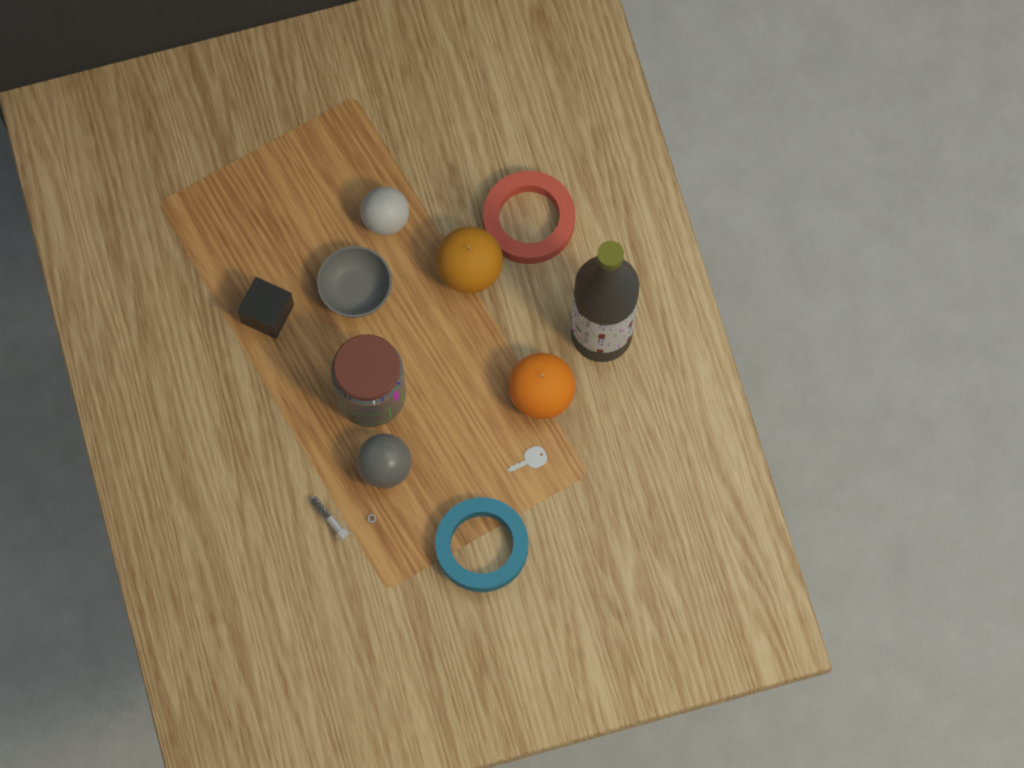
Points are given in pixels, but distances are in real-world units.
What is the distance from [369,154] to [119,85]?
1.085ft

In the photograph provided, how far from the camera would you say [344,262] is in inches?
138.90

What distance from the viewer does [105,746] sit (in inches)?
168.49

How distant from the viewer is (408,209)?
352.2 cm

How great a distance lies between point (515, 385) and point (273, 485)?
319mm

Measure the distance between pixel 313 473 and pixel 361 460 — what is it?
0.081 meters

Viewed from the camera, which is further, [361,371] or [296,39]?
[296,39]

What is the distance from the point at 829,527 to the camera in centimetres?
437.8

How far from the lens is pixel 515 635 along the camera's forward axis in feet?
11.185

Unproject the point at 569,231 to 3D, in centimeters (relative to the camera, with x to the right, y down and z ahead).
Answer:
(7.1, -18.9, 352.8)

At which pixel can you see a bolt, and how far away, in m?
(331,520), 3.435 m

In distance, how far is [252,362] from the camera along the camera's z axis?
11.493 feet

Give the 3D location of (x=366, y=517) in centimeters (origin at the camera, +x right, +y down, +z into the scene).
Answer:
(-17.6, 16.1, 344.8)

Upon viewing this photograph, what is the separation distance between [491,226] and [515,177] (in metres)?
0.071

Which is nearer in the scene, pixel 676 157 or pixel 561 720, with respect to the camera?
pixel 561 720

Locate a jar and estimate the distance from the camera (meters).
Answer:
(368,380), 3.370 meters

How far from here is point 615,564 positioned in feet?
11.267

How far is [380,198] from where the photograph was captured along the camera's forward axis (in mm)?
3501

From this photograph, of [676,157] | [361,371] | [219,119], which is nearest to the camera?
[361,371]
